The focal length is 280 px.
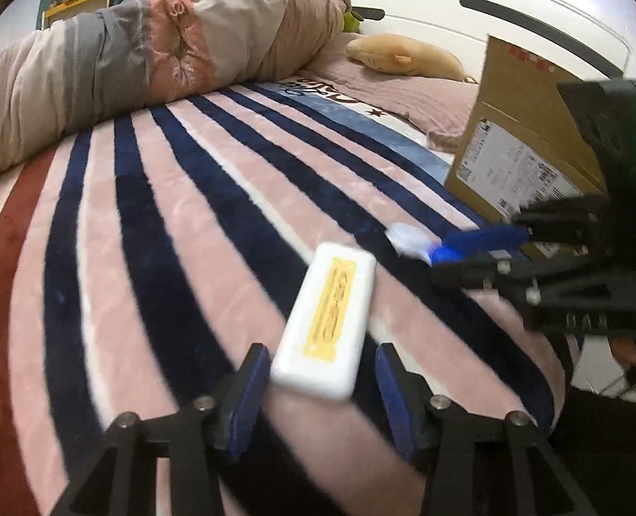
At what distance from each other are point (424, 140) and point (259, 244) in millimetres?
323

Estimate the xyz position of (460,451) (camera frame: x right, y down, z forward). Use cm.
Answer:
(3.6, 4.8, 5.0)

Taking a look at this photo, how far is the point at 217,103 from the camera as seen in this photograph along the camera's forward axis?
38.9cm

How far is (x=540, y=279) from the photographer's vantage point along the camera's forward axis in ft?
0.313

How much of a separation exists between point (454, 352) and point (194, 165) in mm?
254

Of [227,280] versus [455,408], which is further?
[227,280]

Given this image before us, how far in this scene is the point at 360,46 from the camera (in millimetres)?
426

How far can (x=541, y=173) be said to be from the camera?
174mm

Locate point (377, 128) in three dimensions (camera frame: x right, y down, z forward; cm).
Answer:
(8.5, -19.0, 36.8)

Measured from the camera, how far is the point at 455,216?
23.5 centimetres

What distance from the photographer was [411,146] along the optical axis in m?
0.338

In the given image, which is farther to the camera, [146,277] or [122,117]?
[122,117]

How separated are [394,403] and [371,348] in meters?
0.046

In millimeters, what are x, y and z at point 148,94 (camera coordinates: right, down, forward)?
(-292, -288, 352)

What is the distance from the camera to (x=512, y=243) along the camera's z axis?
0.147 meters

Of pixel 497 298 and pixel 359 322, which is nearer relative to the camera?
pixel 359 322

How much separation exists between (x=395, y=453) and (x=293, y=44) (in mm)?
659

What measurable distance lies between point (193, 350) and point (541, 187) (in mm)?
282

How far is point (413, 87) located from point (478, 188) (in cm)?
27.9

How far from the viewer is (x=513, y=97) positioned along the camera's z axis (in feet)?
0.530

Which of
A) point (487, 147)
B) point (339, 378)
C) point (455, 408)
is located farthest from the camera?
point (487, 147)

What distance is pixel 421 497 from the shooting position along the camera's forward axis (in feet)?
0.255

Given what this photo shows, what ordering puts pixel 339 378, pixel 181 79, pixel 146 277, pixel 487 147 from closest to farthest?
pixel 339 378
pixel 146 277
pixel 487 147
pixel 181 79
